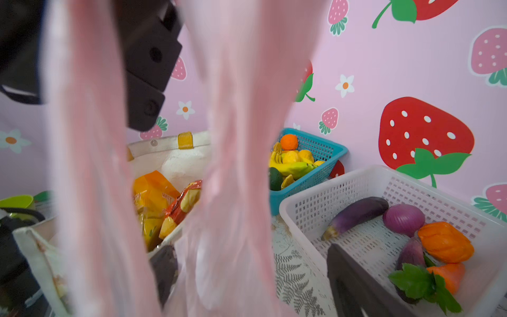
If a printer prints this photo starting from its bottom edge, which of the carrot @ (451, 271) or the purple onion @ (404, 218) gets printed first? the carrot
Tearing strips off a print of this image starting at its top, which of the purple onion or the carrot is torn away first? the purple onion
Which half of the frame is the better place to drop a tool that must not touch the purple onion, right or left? left
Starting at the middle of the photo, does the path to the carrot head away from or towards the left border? away from
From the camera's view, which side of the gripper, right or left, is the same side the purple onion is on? right
